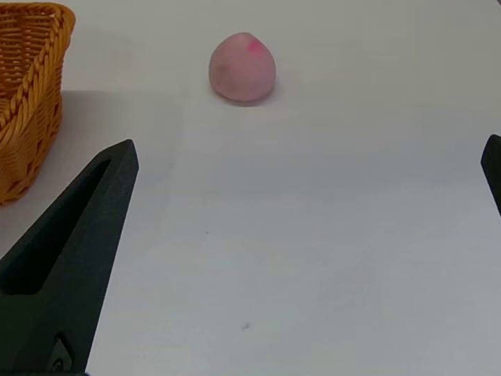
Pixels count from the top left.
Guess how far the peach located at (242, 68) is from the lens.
391 millimetres
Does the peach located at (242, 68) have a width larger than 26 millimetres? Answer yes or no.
yes
